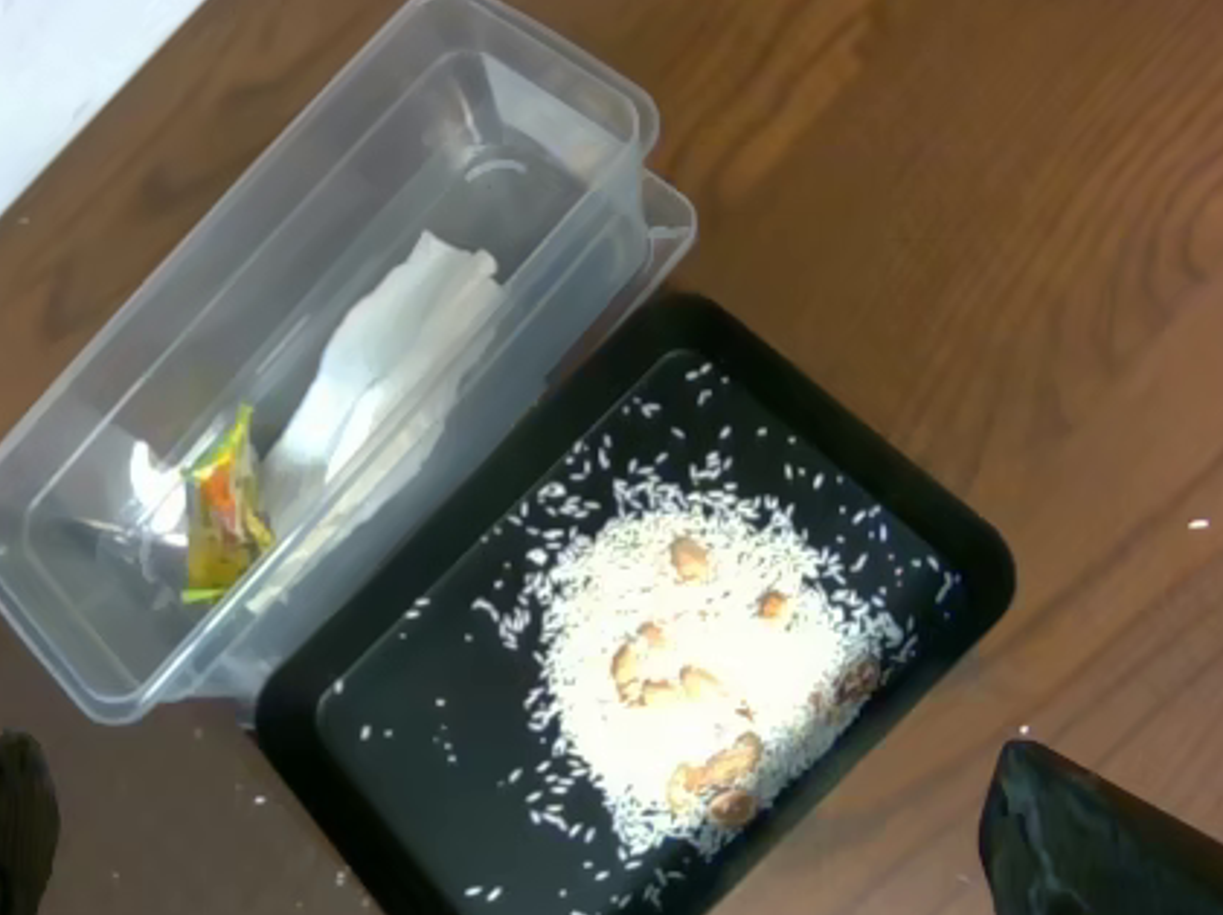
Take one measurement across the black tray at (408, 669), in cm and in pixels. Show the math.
Real size ~ 28.5 cm
Edges: (384, 905), (855, 423)
Size in the image = sqrt((855 - 384)**2 + (905 - 423)**2) = 674 px
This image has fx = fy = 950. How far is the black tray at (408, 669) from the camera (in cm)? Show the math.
Depth = focal length * real size / size in the image = 950 * 28.5 / 674 = 40.2 cm
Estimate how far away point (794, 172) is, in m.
0.450
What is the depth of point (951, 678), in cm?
37.4
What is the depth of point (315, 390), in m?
0.452
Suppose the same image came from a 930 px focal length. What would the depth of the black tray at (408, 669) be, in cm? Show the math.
Depth = focal length * real size / size in the image = 930 * 28.5 / 674 = 39.3 cm
